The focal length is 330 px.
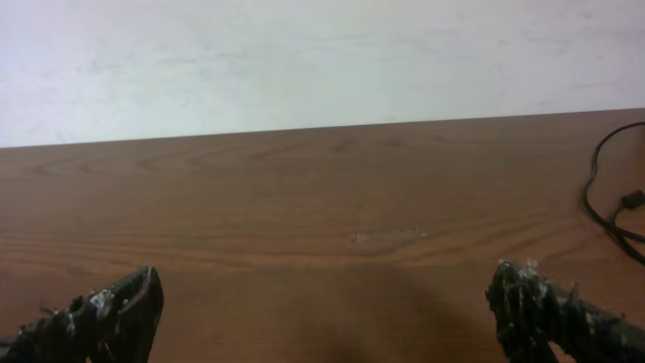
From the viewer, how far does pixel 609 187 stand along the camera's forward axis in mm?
394

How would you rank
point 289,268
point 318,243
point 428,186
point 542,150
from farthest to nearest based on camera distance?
point 542,150 > point 428,186 > point 318,243 > point 289,268

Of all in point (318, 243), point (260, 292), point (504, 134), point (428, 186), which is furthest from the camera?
point (504, 134)

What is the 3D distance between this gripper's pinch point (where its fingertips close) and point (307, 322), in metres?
0.20

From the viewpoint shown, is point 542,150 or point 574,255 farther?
point 542,150

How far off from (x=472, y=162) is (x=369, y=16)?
0.914 ft

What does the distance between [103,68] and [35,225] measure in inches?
11.77

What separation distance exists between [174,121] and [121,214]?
9.70 inches

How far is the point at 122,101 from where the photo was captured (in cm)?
60.5

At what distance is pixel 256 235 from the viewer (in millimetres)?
374

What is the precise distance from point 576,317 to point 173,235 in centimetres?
39.3

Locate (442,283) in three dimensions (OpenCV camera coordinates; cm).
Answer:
(11.2, 9.4, 29.6)

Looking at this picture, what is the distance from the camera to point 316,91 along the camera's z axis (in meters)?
0.58

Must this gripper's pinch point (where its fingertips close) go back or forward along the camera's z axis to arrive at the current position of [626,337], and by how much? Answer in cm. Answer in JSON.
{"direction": "back", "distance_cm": 3.8}

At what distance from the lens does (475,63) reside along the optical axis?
550mm

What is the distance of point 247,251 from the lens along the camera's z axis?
0.35m

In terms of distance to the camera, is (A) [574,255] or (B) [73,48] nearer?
(A) [574,255]

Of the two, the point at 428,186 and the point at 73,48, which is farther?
the point at 73,48

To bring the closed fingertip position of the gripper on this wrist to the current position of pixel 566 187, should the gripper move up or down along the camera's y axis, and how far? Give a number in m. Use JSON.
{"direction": "up", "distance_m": 0.026}

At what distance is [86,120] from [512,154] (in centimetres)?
75.4

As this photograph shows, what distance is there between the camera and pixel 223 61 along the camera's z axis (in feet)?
1.84

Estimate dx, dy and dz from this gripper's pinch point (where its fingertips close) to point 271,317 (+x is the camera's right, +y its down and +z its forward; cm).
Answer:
(-4.1, 8.4, 18.7)

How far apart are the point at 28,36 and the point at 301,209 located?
57.0 centimetres

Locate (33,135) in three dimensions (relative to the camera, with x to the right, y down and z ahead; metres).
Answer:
(-0.572, -0.089, 0.649)

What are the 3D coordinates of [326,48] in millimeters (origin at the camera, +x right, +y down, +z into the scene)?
(11, -219, 546)

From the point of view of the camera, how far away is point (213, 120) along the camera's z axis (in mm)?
619

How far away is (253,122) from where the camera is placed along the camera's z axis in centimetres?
61.9
